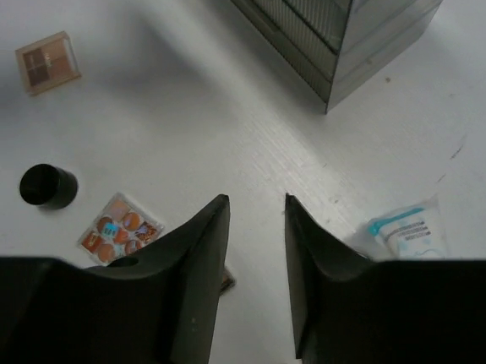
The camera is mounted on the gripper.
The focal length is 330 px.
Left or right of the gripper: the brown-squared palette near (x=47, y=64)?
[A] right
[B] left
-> [B] left
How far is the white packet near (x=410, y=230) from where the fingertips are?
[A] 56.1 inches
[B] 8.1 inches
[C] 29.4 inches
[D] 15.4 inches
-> [B] 8.1 inches
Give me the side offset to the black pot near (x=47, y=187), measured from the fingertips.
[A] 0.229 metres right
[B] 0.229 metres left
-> [B] 0.229 metres left
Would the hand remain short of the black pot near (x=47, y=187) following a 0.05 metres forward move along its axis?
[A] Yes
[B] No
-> [A] Yes
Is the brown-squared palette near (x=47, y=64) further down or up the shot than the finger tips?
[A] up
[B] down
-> [A] up
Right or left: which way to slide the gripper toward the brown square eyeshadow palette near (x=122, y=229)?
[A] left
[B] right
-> [A] left
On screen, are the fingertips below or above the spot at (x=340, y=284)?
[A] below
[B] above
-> [B] above
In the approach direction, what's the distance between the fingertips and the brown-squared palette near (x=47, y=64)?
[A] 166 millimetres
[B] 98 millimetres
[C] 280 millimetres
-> [C] 280 millimetres
